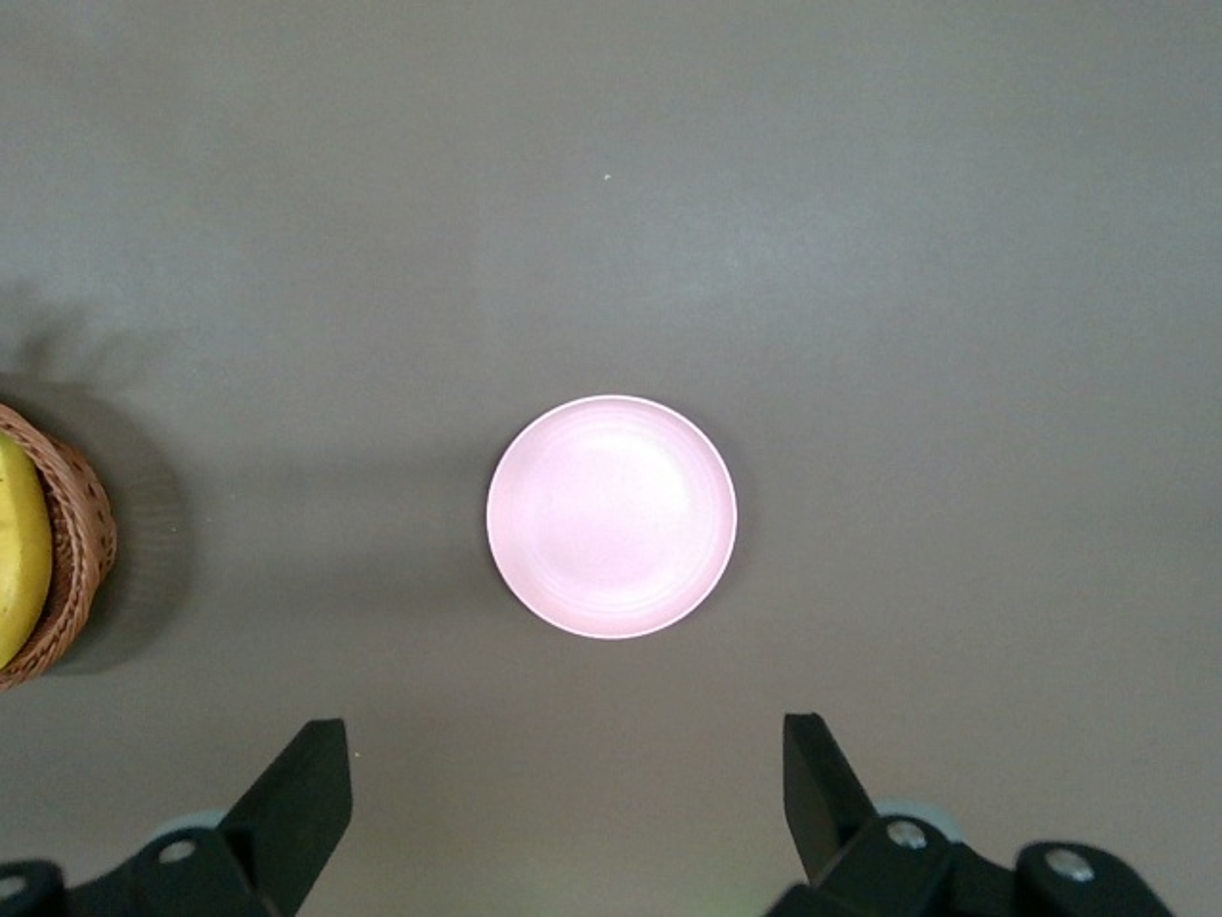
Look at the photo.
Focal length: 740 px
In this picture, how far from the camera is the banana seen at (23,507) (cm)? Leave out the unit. 55.4
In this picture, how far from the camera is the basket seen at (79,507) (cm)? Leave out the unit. 53.6
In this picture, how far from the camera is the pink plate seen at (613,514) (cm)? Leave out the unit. 59.8
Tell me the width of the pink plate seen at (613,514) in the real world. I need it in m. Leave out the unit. 0.197
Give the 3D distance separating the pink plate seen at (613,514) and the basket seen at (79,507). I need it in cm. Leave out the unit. 39.6
